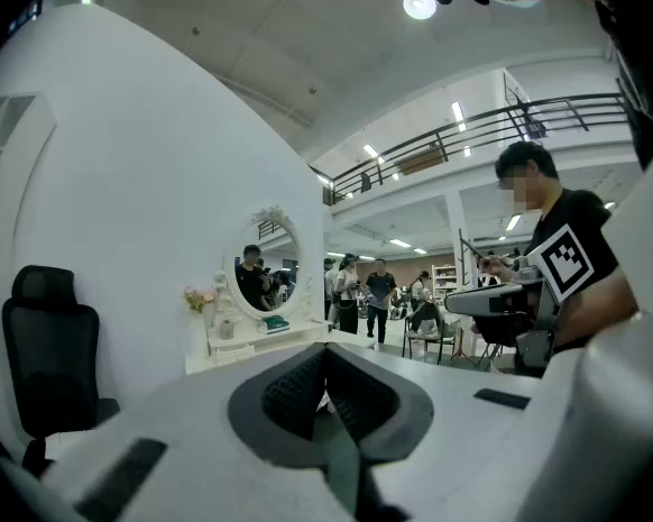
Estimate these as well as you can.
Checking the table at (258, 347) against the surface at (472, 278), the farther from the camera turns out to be the surface at (472, 278).
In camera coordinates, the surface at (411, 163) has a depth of 2.79 m.
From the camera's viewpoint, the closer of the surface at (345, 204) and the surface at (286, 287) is the surface at (286, 287).
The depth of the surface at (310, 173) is 1.39 m.
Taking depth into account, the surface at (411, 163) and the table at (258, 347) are 3.65 m apart.
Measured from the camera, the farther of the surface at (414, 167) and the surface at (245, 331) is the surface at (414, 167).
